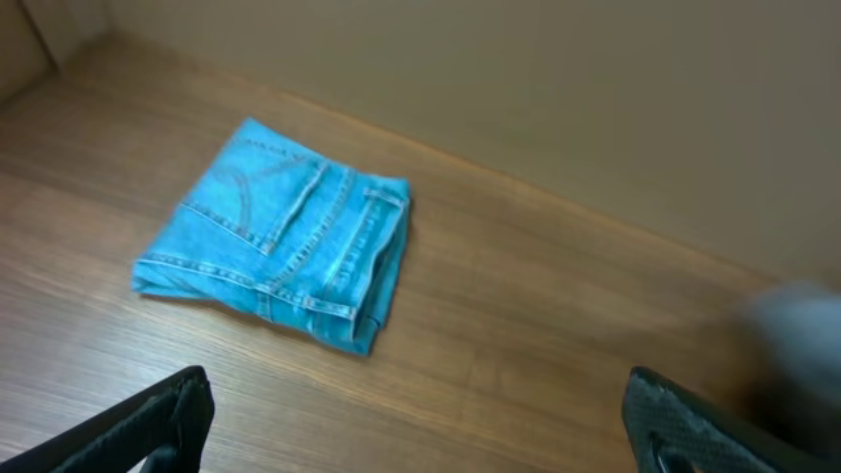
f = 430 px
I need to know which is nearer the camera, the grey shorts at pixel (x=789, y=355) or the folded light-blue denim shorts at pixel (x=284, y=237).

The folded light-blue denim shorts.

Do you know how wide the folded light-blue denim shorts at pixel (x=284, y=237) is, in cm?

Roughly 24.5 centimeters.

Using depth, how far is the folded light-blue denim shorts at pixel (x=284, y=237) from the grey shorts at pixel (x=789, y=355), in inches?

Roughly 27.4 inches.

